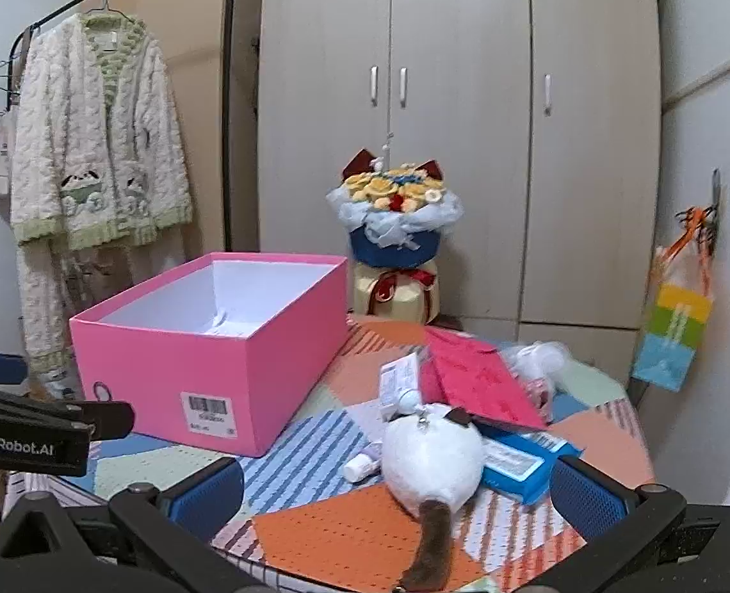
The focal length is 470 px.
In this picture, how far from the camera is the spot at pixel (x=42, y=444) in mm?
136 mm

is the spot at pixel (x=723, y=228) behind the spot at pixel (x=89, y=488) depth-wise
yes

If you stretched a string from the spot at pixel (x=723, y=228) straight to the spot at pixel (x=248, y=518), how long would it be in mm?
901 mm

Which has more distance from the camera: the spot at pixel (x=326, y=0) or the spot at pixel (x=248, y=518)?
the spot at pixel (x=326, y=0)

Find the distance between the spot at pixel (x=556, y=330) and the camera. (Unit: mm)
1202 mm

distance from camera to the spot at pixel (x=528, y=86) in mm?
1060 mm

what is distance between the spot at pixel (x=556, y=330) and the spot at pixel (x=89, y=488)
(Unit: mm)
1150 mm

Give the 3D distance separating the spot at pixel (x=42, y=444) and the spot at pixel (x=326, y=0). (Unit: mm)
1273 mm

